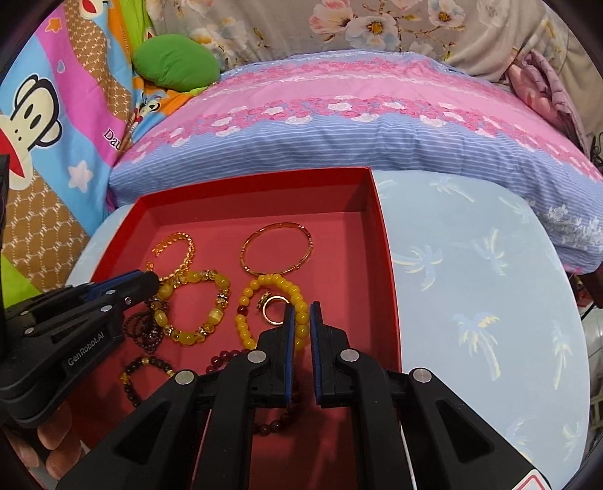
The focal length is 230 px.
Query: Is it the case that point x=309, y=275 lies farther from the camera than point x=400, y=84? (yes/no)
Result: No
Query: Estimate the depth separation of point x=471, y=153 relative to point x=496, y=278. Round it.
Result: Close to 3 inches.
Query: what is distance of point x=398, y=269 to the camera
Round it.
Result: About 6 inches.
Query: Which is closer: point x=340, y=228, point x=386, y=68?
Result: Point x=340, y=228, by the look of it.
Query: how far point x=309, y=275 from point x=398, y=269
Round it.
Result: Estimated: 3 inches.
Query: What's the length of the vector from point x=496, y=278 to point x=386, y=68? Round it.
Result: Close to 28 inches.
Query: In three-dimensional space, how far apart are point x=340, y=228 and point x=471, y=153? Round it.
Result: I'd say 9 inches.
